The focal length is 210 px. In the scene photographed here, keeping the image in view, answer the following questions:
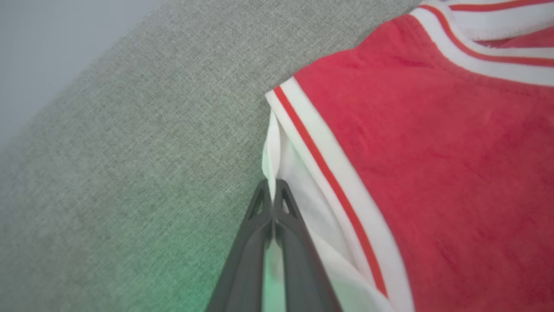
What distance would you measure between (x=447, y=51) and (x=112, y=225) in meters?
0.201

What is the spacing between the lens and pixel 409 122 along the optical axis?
0.343 feet

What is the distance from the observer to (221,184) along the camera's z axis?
110 millimetres

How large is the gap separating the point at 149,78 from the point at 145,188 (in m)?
0.065

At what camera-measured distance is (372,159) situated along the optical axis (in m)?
0.102

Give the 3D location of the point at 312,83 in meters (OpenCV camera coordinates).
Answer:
(0.019, -0.043, 0.110)

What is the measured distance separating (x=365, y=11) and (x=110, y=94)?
16.1cm

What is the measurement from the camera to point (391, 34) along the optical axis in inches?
4.41

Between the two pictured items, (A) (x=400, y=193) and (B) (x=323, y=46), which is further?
(B) (x=323, y=46)

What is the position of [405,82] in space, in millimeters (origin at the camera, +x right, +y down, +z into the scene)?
(66, -43, 108)

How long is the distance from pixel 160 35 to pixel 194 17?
0.080ft

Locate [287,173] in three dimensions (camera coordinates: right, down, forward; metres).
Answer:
(0.005, 0.004, 0.106)

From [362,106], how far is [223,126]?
2.87 inches

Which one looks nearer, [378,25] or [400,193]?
[400,193]

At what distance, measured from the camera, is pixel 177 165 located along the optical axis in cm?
11.3

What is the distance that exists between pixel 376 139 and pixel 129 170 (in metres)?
0.130

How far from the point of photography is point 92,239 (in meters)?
0.108

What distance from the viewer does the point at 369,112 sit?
10.6cm

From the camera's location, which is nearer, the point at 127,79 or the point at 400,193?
the point at 400,193

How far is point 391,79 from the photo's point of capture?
10.9cm

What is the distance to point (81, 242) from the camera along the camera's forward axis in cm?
10.8
